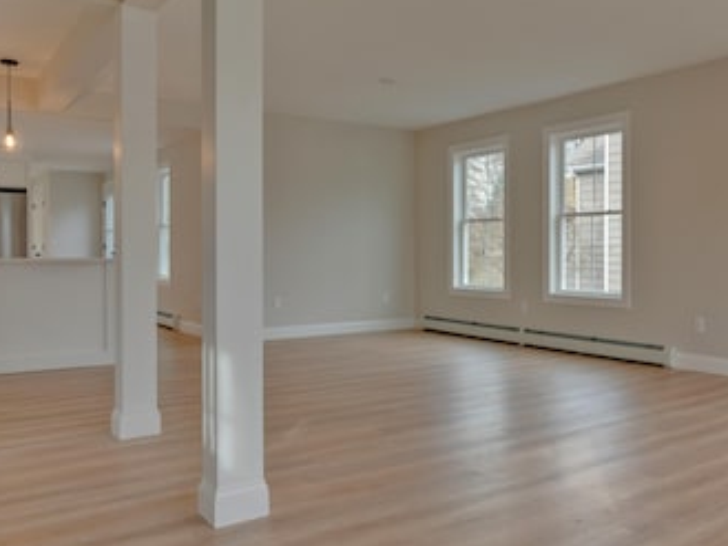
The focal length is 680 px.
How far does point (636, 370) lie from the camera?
564 cm

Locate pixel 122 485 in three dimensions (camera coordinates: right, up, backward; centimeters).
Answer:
(-102, -93, -327)

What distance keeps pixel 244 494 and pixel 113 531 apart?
1.54 feet

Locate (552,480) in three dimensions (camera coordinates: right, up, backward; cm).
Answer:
(86, -94, -302)

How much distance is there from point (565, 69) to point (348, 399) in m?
3.41

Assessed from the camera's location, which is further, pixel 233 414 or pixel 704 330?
pixel 704 330

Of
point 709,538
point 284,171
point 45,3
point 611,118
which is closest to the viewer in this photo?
point 709,538

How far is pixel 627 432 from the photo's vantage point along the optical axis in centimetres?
374

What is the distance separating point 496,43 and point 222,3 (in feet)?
9.88

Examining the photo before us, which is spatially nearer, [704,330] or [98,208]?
[704,330]

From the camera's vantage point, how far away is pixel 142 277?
13.4ft

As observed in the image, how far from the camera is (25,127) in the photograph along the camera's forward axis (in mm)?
8440

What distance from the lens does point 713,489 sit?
2.78 m

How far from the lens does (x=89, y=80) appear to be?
566 centimetres

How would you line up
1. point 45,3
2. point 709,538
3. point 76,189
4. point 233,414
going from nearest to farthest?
point 709,538, point 233,414, point 45,3, point 76,189

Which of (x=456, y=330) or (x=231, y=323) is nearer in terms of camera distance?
(x=231, y=323)

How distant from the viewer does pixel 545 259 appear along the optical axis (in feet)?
23.3

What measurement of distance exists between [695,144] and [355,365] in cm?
357

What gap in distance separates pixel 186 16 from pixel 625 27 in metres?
3.09

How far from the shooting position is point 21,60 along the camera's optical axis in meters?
6.40

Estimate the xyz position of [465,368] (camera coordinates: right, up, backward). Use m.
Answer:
(0.92, -0.84, -5.98)

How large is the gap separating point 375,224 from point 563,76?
343cm

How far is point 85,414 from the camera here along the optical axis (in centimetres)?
469
